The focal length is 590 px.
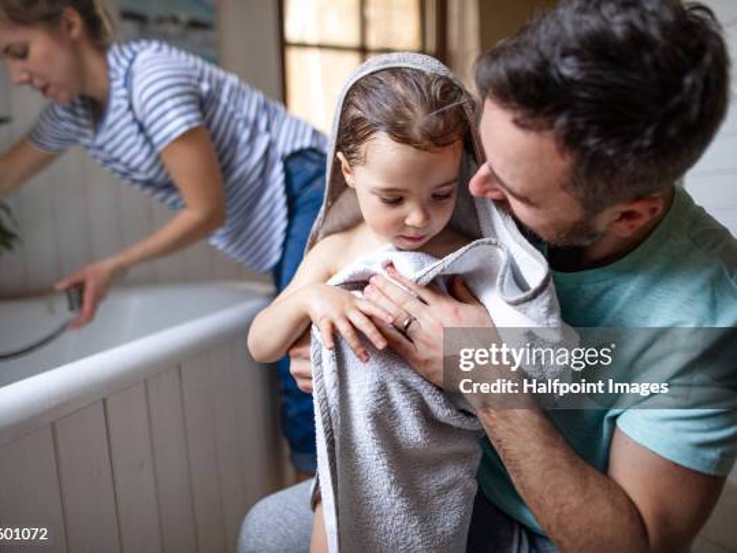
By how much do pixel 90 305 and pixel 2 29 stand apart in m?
0.53

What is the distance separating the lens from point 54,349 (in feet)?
4.86

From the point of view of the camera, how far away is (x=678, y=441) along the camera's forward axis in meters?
0.52

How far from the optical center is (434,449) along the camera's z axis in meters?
0.59

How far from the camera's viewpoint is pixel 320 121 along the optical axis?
7.01 ft

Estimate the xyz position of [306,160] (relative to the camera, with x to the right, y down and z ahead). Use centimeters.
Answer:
(-12, -23, 117)

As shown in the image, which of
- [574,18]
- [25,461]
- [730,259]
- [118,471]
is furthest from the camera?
[118,471]

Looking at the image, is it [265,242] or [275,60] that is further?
[275,60]

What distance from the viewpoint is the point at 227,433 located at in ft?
3.70

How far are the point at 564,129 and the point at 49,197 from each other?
1.66 metres

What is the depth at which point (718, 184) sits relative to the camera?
0.57m

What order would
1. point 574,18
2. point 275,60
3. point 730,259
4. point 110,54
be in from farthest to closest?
1. point 275,60
2. point 110,54
3. point 730,259
4. point 574,18

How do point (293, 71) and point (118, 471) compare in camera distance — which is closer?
point (118, 471)

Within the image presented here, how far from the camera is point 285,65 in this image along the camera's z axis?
2062mm

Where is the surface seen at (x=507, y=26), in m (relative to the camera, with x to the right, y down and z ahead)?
(0.18, -0.33, 0.77)

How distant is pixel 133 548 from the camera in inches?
33.8

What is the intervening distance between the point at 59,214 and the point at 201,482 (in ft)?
3.52

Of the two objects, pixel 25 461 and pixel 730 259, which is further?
pixel 25 461

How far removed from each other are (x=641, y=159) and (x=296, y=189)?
802 mm

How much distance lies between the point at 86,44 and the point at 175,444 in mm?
765

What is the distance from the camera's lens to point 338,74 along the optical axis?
2164 mm

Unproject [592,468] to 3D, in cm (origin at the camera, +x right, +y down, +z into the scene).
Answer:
(21, 18, 55)

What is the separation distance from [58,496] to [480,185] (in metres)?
0.62
